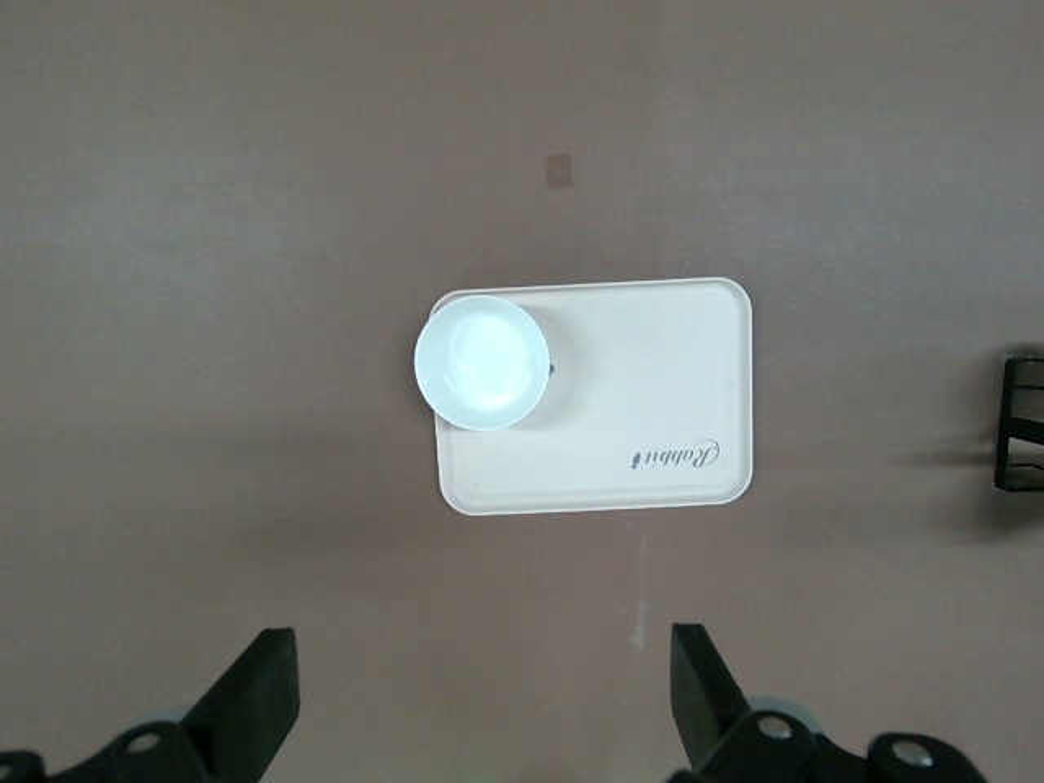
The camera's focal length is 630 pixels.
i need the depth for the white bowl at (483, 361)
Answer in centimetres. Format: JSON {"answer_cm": 59.4}
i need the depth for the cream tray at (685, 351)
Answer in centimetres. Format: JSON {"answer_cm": 60.8}
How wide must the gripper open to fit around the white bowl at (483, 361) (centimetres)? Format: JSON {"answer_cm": 12.1}
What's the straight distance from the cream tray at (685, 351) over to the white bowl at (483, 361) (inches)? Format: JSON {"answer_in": 7.6}
